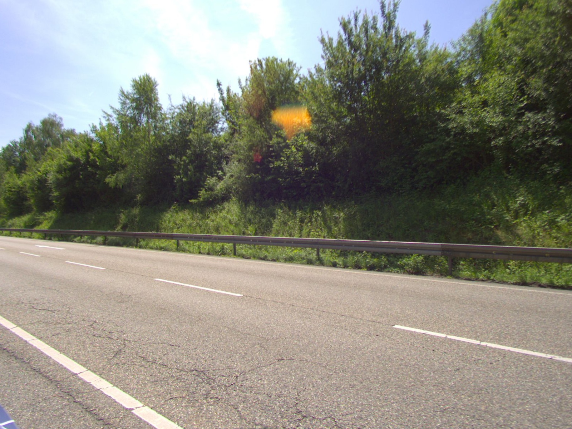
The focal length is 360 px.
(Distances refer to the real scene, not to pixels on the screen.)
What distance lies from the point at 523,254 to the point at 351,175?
25.0 feet

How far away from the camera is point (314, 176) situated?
53.8ft

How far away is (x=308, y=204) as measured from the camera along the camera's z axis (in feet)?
52.3

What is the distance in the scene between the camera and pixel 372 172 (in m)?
15.1

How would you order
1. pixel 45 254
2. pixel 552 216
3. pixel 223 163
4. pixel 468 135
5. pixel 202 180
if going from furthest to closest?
1. pixel 223 163
2. pixel 202 180
3. pixel 45 254
4. pixel 468 135
5. pixel 552 216

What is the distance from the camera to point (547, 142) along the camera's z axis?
11597mm

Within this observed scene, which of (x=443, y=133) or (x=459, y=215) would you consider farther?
(x=443, y=133)

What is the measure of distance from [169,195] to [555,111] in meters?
20.9

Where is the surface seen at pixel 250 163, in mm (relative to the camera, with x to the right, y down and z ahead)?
(-1887, -2594, 18510)

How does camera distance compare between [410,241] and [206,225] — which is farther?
[206,225]

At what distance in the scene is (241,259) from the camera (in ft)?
41.5

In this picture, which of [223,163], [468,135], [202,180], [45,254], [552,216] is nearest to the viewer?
[552,216]

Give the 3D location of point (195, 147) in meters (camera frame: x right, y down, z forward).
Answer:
(-5.83, -4.14, 22.41)

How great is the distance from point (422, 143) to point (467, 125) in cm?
246

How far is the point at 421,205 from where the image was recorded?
41.6ft

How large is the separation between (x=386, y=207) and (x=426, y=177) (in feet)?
5.95

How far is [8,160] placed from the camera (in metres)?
66.5

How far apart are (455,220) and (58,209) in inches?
1434

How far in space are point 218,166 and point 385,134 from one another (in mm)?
12081

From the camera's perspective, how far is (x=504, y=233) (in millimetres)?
10271

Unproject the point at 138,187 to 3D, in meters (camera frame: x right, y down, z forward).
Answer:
(-10.43, -1.87, 24.47)

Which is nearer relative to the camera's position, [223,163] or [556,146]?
[556,146]

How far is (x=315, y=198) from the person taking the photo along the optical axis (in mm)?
15944
